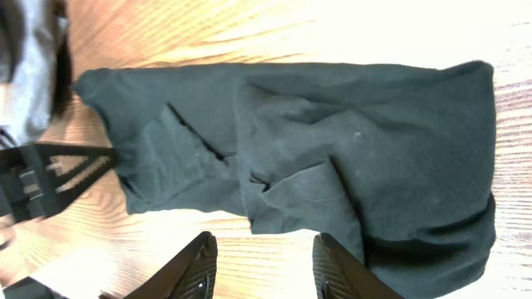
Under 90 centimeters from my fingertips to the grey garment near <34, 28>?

Yes

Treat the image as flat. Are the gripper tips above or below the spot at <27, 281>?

Above

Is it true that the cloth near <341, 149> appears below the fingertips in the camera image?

No

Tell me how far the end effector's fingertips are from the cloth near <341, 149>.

About 10.4 centimeters

